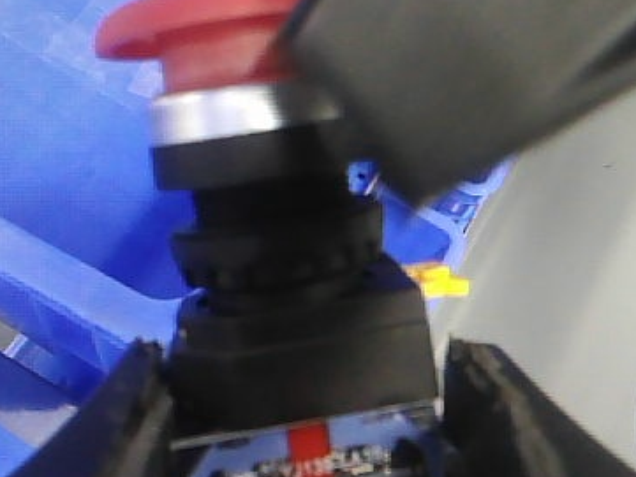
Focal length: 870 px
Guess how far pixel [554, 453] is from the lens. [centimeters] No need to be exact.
The camera is 8 centimeters from pixel [554, 453].

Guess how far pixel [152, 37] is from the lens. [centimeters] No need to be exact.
The camera is 10 centimeters from pixel [152, 37].

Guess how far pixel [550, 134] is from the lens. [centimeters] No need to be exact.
The camera is 9 centimeters from pixel [550, 134].

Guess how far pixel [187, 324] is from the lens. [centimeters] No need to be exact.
The camera is 11 centimeters from pixel [187, 324].

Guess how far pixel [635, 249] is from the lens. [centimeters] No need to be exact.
The camera is 131 centimeters from pixel [635, 249].

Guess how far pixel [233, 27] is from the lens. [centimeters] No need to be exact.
The camera is 10 centimeters from pixel [233, 27].

